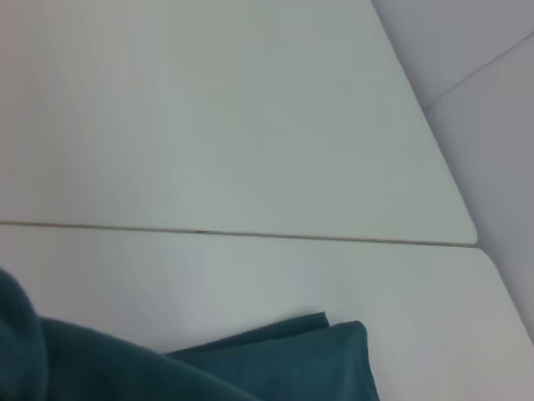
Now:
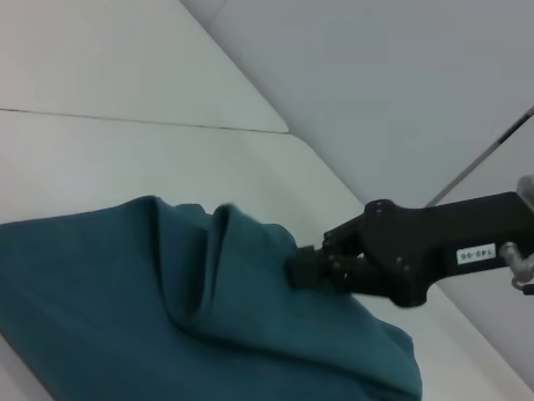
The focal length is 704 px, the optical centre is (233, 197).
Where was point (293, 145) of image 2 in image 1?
[475, 260]
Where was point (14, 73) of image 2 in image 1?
[220, 188]
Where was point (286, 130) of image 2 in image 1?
[474, 241]
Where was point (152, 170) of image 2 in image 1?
[316, 298]
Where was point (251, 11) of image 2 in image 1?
[474, 107]
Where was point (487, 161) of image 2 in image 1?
out of view
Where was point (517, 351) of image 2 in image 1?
out of view
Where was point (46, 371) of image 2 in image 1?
out of view
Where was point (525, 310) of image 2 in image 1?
out of view
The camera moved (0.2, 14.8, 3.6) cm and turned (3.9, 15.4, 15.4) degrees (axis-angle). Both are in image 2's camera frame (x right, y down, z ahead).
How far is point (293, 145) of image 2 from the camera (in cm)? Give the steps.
Same point in image 1: (475, 260)
Lens distortion: small
Corrected for the turn = (475, 260) rotated by (-3.9, -15.4, -15.4) degrees = (293, 265)
Parallax in y = 265 - 145 = 120 px
Pixels from centre = 265 - 197 = 68 px
Depth = (focal length * move down - pixels from centre * move ahead) / parallax = (704 * 14.8 - 68 * 3.6) / 120 = (10419.2 - 244.8) / 120 = 10174.4 / 120 = 84.8 cm
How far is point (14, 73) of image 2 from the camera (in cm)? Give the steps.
Same point in image 1: (220, 188)
Lens distortion: small
Corrected for the turn = (220, 188) rotated by (-3.9, -15.4, -15.4) degrees = (32, 266)
Parallax in y = 266 - 73 = 193 px
Pixels from centre = 266 - 197 = 69 px
Depth = (focal length * move down - pixels from centre * move ahead) / parallax = (704 * 14.8 - 69 * 3.6) / 193 = (10419.2 - 248.4) / 193 = 10170.8 / 193 = 52.7 cm
